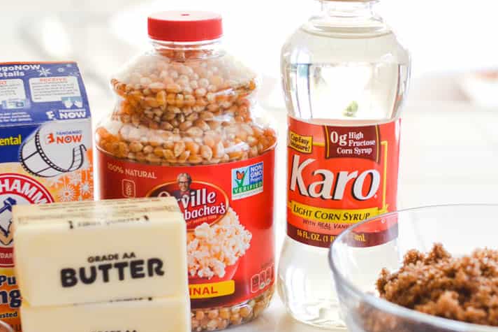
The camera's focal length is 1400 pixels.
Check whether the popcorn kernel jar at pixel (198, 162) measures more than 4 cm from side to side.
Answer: Yes
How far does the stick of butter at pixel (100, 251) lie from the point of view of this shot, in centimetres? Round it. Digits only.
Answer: 73
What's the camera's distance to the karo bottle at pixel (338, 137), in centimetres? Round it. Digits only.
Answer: 77
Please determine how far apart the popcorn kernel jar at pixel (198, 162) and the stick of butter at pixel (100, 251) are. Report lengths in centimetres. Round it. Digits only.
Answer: 8
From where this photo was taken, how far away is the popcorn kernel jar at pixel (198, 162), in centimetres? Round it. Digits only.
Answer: 76
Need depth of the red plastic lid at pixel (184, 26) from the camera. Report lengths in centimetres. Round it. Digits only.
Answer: 76
